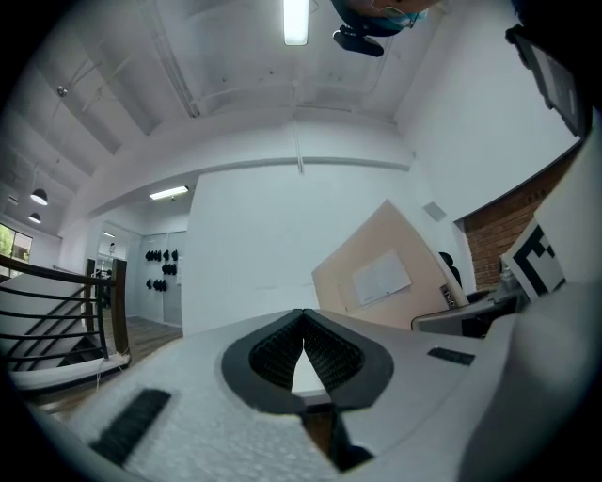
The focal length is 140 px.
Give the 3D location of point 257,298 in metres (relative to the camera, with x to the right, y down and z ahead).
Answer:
(-0.307, 0.414, 0.929)

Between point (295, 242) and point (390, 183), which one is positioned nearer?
point (295, 242)

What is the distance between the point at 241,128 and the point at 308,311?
2.029 metres

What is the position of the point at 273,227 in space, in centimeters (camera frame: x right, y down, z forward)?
(-21.6, -9.8, 108.8)

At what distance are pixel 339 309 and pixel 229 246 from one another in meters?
1.015

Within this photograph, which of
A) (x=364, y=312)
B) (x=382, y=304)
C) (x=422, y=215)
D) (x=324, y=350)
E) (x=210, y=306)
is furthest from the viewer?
(x=422, y=215)

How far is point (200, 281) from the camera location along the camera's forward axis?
0.939m

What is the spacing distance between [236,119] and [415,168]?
2.332 meters

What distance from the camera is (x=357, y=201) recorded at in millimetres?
1184

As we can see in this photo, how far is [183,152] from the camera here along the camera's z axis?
1276 millimetres

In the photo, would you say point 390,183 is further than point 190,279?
Yes

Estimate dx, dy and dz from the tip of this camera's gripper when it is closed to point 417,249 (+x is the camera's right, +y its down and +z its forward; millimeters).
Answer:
(135, -41, 37)

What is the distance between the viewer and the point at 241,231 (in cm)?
107.1

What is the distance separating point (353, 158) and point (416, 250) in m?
1.449

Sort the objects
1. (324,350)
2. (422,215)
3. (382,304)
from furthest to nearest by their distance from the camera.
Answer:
(422,215) → (382,304) → (324,350)

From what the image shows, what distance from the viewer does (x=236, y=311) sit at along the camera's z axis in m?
0.896

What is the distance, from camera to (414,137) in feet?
4.240

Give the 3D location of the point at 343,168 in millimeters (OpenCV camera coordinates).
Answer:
(424, -705, 1294)

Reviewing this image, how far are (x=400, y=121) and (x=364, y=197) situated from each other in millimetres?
1577

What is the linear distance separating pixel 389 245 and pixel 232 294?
1043 millimetres

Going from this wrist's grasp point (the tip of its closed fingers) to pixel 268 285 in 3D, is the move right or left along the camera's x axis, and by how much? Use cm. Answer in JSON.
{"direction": "left", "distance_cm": 23.7}

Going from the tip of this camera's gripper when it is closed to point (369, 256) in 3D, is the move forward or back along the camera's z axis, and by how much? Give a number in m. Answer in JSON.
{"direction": "forward", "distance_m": 0.096}

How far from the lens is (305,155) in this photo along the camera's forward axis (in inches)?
49.20

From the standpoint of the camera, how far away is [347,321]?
0.090 meters

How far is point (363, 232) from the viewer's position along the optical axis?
0.733 feet

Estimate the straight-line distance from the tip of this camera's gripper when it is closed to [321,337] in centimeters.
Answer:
2.9

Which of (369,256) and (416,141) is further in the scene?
(416,141)
